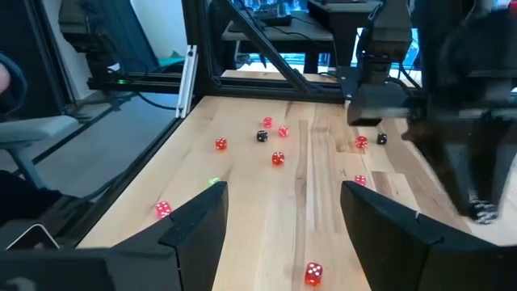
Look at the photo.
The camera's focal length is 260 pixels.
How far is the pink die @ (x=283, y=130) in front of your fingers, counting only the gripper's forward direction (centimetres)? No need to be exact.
32 cm along the approach axis.
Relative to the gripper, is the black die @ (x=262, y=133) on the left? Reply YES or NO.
YES
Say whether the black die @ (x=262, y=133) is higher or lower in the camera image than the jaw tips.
In the camera image, the black die @ (x=262, y=133) appears higher than the jaw tips.
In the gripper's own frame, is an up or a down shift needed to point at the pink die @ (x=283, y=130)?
Go down.
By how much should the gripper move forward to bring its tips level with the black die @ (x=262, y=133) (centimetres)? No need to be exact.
Close to 30 cm.
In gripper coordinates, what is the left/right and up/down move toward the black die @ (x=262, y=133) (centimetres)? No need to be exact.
Go 1 cm left and 7 cm down.
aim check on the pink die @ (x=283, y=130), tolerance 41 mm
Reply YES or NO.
NO
